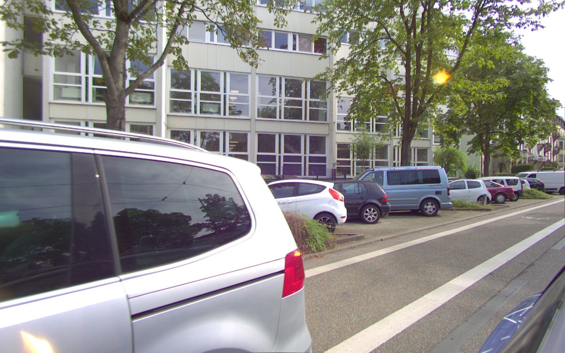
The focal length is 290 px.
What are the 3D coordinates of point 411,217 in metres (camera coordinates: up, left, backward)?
(-1.58, -4.89, -10.73)

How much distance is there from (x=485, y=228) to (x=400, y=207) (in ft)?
10.6

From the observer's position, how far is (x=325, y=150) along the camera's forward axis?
21041 millimetres

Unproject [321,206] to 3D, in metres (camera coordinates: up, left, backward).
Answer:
(-0.84, -1.12, -7.64)

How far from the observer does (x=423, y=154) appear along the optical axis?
29.7m

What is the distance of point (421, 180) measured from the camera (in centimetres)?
1151

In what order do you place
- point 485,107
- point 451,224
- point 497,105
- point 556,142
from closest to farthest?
point 451,224
point 485,107
point 497,105
point 556,142

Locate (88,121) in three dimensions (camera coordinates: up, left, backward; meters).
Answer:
(0.20, 0.77, -1.18)

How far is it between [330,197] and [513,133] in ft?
77.9

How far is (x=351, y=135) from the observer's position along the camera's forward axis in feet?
81.4

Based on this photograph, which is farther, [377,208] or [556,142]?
[556,142]

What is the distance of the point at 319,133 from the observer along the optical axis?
20.2 metres

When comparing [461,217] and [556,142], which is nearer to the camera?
[461,217]

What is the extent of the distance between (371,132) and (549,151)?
217ft

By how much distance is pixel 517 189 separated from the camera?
19.6 metres

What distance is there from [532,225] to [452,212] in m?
3.29

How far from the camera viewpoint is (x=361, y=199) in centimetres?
972

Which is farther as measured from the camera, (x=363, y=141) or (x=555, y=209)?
(x=363, y=141)

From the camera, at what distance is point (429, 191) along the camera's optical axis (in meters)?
11.5

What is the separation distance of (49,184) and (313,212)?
6875 millimetres

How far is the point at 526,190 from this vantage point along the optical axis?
1945cm

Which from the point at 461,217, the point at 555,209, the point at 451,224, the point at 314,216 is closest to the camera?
the point at 314,216

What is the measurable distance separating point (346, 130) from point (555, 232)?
17719mm
